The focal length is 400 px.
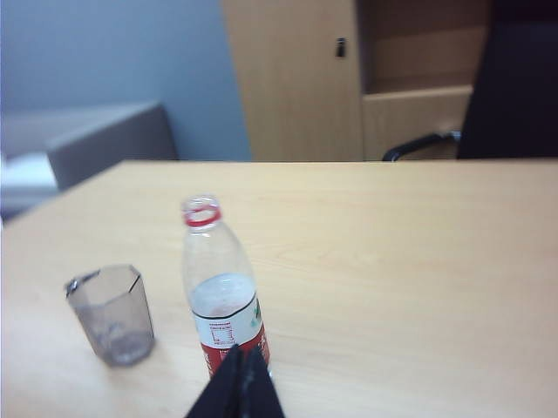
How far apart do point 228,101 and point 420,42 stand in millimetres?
973

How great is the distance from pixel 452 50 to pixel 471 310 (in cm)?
149.8

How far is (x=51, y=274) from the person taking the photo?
69.8 centimetres

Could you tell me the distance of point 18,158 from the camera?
2668mm

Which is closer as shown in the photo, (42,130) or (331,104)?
(331,104)

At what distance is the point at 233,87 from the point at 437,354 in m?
1.85

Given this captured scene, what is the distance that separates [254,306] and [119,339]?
7.39 inches

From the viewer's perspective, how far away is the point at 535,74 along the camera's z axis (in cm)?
108.5

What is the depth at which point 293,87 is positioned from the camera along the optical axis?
154.6 cm

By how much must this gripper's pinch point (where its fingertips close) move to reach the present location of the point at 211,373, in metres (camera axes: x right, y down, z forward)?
(-0.063, 0.128, 0.300)

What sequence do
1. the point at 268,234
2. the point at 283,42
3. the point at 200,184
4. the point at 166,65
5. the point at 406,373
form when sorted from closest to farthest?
the point at 406,373 < the point at 268,234 < the point at 200,184 < the point at 283,42 < the point at 166,65

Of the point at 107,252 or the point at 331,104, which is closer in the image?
the point at 107,252

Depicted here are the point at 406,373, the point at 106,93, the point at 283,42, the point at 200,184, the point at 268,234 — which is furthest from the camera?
the point at 106,93

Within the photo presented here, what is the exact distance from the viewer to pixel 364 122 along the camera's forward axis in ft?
4.97

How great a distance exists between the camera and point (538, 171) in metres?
0.78

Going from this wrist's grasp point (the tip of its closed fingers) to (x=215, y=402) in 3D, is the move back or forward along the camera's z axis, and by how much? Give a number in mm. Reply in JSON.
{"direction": "back", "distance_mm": 19}

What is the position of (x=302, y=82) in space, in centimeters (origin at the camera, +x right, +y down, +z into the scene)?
(7.0, -48.3, 152.6)

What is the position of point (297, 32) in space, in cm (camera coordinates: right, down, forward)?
(5.0, -63.6, 144.4)

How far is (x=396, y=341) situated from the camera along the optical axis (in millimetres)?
458

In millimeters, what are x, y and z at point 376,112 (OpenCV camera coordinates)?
(344, -355, 1483)

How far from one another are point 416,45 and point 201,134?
3.982 ft

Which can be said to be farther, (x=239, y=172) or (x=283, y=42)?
(x=283, y=42)

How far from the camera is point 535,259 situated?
0.55 meters

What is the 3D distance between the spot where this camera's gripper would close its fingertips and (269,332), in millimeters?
420

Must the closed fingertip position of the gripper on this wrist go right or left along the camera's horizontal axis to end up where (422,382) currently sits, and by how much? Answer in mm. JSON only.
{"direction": "right", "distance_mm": 150}

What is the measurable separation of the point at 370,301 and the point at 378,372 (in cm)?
11.1

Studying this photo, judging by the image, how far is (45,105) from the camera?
8.459ft
